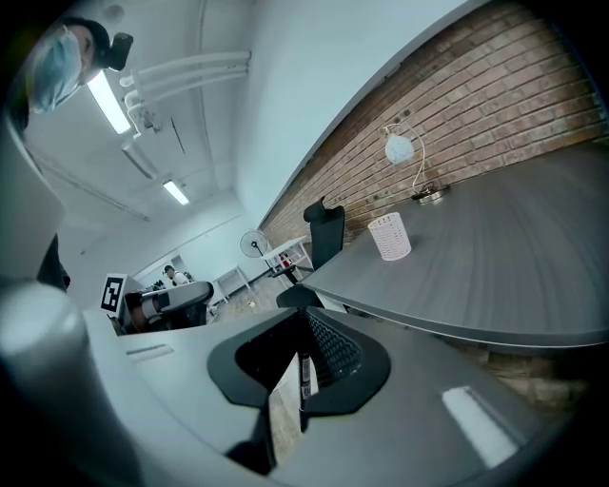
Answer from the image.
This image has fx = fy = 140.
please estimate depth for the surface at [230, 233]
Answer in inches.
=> ~159.0 in
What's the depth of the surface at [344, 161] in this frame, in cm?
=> ~100.7 cm
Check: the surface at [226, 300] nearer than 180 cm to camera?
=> no
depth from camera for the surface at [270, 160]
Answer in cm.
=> ~159.7 cm
